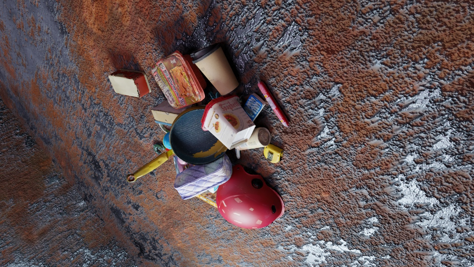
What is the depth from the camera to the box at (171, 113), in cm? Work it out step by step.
Opposite edges: (151, 111), (190, 105)
Real size across the view ~ 14.0 cm
Size in the image = sqrt((190 - 151)**2 + (111 - 105)**2) = 39 px
Focal length ~ 340 px
Distance from the camera = focal length * real size / size in the image = 340 * 14.0 / 39 = 122.1 cm
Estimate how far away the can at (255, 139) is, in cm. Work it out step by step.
Opposite edges: (240, 150), (264, 127)
Real size across the view ~ 9.8 cm
Size in the image = sqrt((264 - 240)**2 + (150 - 127)**2) = 33 px
Distance from the camera = focal length * real size / size in the image = 340 * 9.8 / 33 = 101.0 cm
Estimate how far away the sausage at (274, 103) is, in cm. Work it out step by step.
Opposite edges: (258, 81), (287, 126)
Real size across the view ~ 14.6 cm
Size in the image = sqrt((287 - 258)**2 + (126 - 81)**2) = 54 px
Distance from the camera = focal length * real size / size in the image = 340 * 14.6 / 54 = 91.9 cm
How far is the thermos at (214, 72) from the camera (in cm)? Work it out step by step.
Opposite edges: (203, 48), (226, 94)
Real size across the view ~ 14.2 cm
Size in the image = sqrt((226 - 203)**2 + (94 - 48)**2) = 51 px
Distance from the camera = focal length * real size / size in the image = 340 * 14.2 / 51 = 94.7 cm
